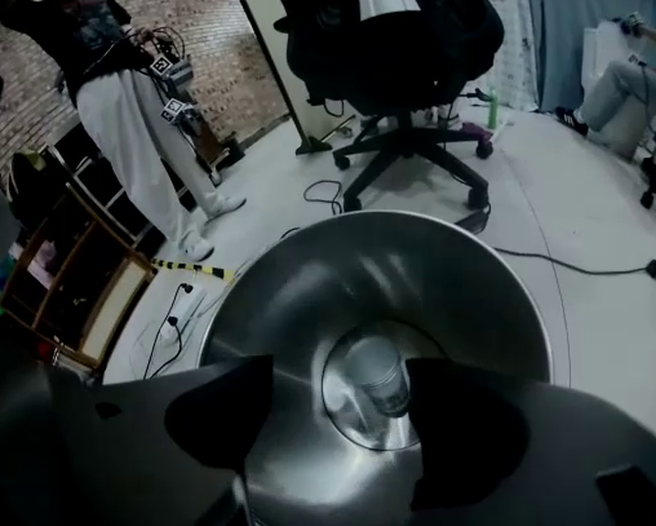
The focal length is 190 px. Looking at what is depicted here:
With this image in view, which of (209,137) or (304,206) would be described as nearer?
(304,206)

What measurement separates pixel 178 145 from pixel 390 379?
1.190 metres

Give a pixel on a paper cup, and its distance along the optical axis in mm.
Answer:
(384, 381), 204 mm

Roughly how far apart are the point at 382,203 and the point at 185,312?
789 mm

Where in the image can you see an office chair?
[397,29]

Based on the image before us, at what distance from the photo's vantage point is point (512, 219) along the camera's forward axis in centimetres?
42.1

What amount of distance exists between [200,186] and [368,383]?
3.811 ft

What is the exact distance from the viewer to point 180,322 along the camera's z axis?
585mm

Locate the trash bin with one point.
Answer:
(311,299)

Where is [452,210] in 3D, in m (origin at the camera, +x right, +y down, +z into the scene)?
(0.371, -0.161, 0.512)

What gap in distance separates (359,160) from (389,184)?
286 mm

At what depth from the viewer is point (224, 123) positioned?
1.915m

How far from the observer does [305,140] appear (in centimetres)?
108.9

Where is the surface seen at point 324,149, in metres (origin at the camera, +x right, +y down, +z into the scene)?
(-0.026, -0.703, 1.115)

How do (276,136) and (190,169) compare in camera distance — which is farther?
(276,136)

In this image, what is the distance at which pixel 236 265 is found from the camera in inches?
27.97

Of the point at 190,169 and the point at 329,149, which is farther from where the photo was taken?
the point at 329,149

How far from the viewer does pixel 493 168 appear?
0.558 m

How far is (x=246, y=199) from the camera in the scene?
1050 millimetres

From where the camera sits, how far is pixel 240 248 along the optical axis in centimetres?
77.1
